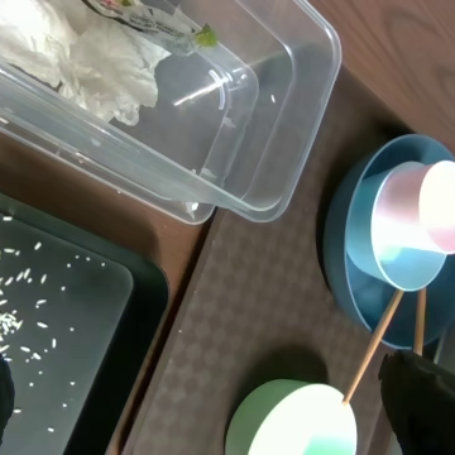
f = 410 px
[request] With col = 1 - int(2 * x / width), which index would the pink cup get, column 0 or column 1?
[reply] Column 0
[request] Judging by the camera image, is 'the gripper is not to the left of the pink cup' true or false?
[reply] False
